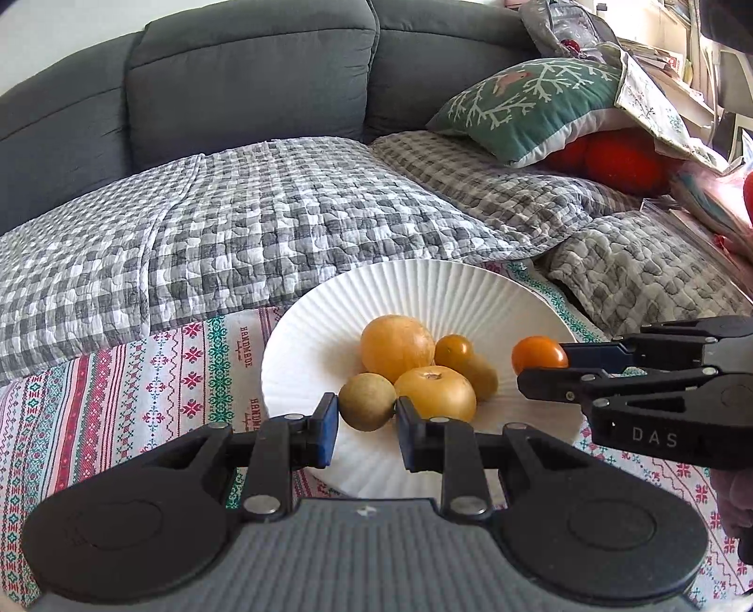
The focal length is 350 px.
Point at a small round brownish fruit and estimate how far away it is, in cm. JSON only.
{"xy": [367, 407], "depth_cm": 14.4}
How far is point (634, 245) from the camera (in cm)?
27.5
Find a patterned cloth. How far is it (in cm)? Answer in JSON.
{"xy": [117, 376], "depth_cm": 25.2}
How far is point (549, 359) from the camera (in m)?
0.18
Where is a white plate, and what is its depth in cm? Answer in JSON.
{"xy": [423, 287], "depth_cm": 28.9}
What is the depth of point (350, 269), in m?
0.32
